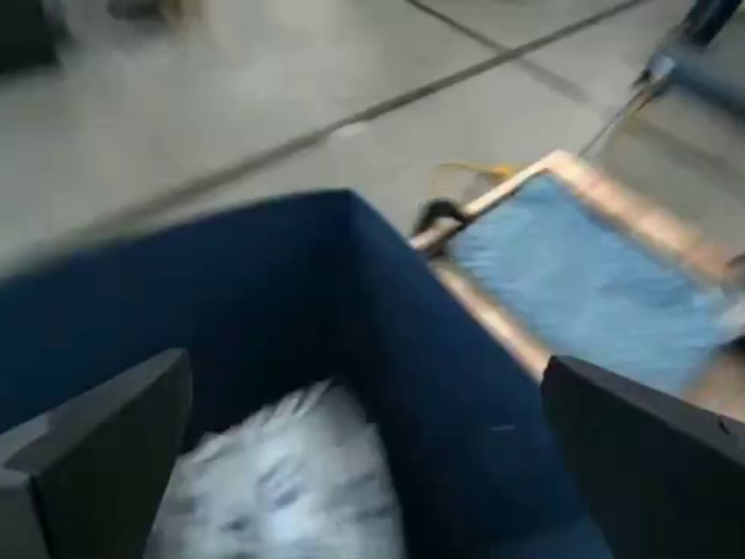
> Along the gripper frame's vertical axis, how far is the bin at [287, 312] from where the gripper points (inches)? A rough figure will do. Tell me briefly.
Move 4 in down.
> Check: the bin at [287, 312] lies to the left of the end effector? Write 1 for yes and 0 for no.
1
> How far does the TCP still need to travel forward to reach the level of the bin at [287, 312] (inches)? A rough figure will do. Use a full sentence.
The forward distance from the fingertips along the tool axis to the bin at [287, 312] is 12 in.
